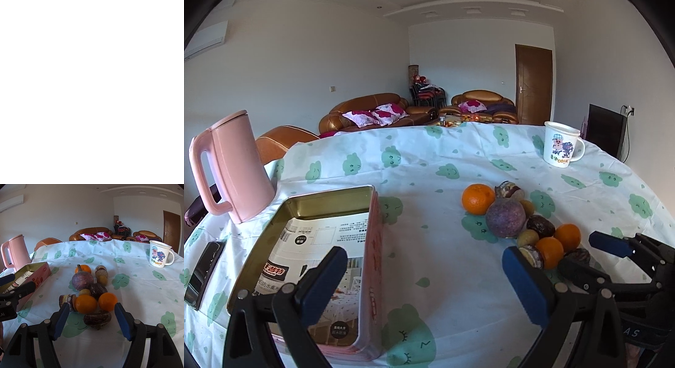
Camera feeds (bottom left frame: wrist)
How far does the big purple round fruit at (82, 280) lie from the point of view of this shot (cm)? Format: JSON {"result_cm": 18.3}
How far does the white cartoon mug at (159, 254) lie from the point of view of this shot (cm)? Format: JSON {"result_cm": 25.0}
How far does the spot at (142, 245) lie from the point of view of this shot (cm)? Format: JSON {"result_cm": 37.9}
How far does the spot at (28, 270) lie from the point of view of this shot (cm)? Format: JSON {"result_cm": 33.3}
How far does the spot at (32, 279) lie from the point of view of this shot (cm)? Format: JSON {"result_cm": 21.5}
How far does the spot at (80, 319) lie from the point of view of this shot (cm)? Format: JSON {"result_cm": 14.1}
